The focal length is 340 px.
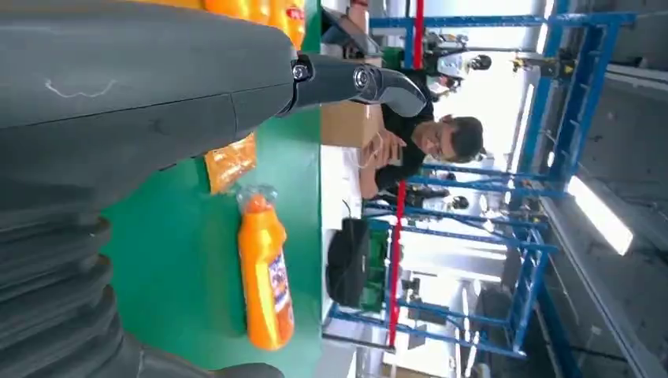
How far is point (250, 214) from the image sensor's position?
508mm

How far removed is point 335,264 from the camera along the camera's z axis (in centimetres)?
107.3

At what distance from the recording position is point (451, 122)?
1385 millimetres

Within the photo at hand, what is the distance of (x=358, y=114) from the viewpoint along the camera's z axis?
2.740ft

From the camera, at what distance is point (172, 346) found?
0.418 meters
